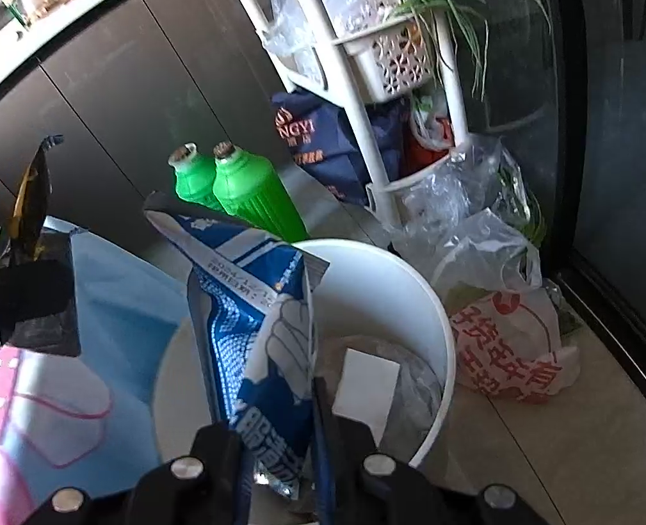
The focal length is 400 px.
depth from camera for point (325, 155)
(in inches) roughly 30.2 inches
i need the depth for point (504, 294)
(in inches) roughly 23.6 inches
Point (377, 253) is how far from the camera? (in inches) roughly 10.1 inches
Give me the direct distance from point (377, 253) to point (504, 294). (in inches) roughly 17.2 inches
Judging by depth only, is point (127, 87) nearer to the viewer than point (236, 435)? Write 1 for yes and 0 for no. 0
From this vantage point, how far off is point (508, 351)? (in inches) roughly 22.5 inches
